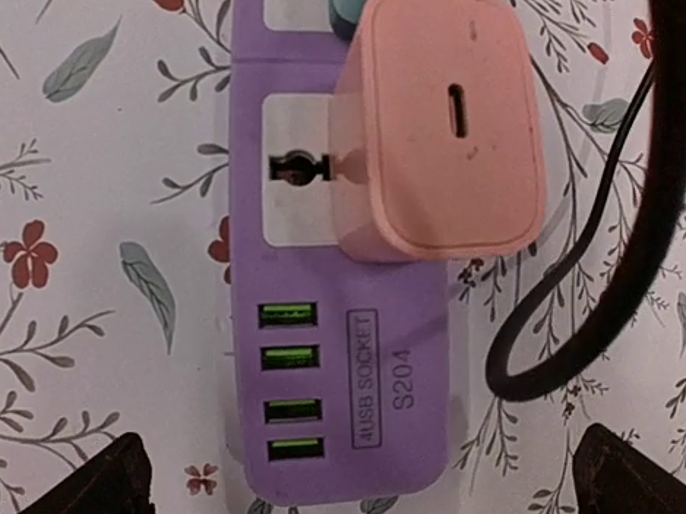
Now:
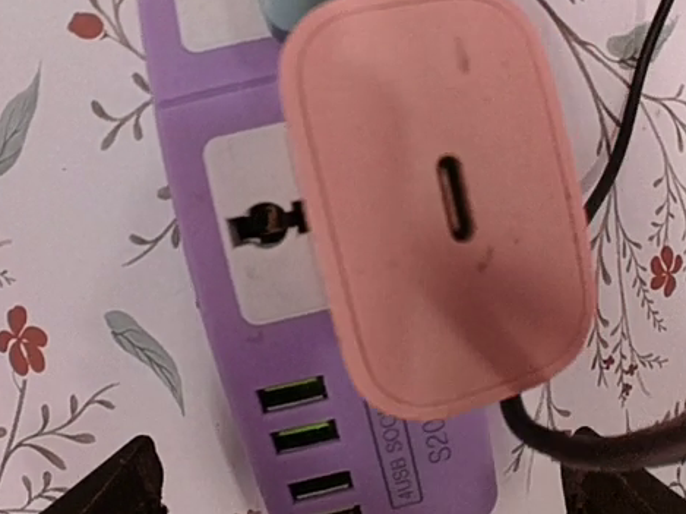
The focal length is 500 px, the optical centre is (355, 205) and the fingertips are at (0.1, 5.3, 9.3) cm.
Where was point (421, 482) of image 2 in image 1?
[383, 426]
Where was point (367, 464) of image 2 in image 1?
[338, 397]
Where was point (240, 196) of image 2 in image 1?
[283, 142]
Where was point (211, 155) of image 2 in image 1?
[267, 106]
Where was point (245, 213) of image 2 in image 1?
[284, 154]
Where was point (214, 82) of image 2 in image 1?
[281, 54]
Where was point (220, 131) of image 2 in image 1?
[278, 89]
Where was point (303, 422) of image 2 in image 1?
[291, 342]
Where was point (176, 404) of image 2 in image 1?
[164, 341]
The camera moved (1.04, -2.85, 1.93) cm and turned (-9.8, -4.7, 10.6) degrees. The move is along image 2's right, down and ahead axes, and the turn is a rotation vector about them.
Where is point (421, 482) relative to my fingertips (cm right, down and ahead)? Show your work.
In image 1: (383, 426)
Lens distortion: too large to triangulate
Depth by eye ≈ 9.2 cm
Right of the camera ≈ 1.4 cm
Down from the camera ≈ 5.7 cm
Offset = (right, down, depth) - fingertips = (1.4, 5.7, 9.2) - (0.1, 5.3, 9.3) = (1.3, 0.4, -0.1) cm
Between the fingers? yes
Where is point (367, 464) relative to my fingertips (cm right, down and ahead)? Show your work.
In image 1: (338, 397)
Lens distortion: too large to triangulate
Depth by eye ≈ 9.1 cm
Right of the camera ≈ 0.2 cm
Down from the camera ≈ 5.2 cm
Offset = (right, down, depth) - fingertips = (0.2, 5.2, 9.1) - (0.1, 5.3, 9.3) = (0.1, -0.1, -0.2) cm
Between the fingers? yes
